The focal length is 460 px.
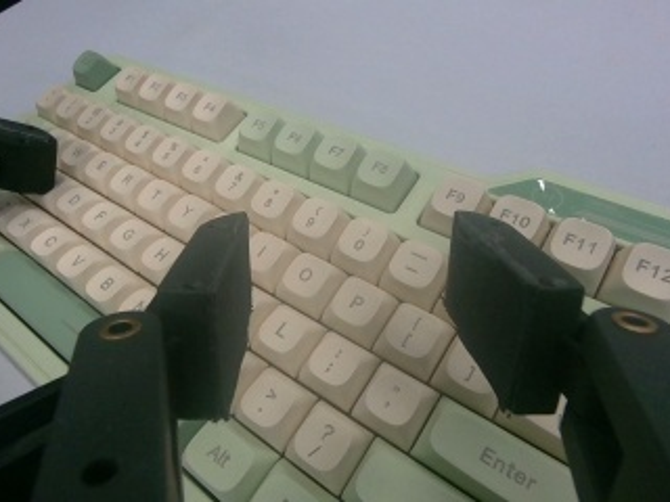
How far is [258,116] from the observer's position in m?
0.186

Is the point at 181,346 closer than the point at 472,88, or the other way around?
the point at 181,346

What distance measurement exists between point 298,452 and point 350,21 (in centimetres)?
26.9

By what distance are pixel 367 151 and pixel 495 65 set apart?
0.403 feet

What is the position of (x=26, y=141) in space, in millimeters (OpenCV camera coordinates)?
(-122, -43, 173)

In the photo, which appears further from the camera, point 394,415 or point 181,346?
point 394,415

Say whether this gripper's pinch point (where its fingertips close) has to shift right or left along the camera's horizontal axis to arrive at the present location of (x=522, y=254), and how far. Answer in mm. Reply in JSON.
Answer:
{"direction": "right", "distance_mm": 28}

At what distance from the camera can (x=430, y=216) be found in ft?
0.493

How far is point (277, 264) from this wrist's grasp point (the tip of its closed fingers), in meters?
0.045

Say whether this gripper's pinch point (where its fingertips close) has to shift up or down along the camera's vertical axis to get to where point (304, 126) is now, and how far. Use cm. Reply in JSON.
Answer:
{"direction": "up", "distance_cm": 5.5}

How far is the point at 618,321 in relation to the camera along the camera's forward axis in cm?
6.9

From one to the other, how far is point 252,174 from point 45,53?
0.904 feet

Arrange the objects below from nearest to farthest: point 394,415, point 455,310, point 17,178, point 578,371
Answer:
point 578,371 → point 455,310 → point 394,415 → point 17,178

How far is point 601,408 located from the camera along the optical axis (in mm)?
65

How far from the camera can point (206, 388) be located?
0.074 meters

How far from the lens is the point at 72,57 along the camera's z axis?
322 mm

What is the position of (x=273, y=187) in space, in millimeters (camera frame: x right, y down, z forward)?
(-23, -23, 165)

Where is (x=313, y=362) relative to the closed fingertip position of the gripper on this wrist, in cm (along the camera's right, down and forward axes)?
(-1.1, 2.5, 1.7)

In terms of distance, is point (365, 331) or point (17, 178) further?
point (17, 178)

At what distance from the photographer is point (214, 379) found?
74 mm

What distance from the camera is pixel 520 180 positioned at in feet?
0.517

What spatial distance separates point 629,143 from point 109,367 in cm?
22.1

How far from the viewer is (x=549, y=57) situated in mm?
244

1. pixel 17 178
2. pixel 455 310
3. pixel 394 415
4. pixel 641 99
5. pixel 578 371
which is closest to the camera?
pixel 578 371

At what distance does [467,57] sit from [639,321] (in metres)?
0.220

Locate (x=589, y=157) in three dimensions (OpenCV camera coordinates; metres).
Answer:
(0.110, -0.040, 0.200)

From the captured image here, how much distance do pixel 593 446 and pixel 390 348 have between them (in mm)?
68
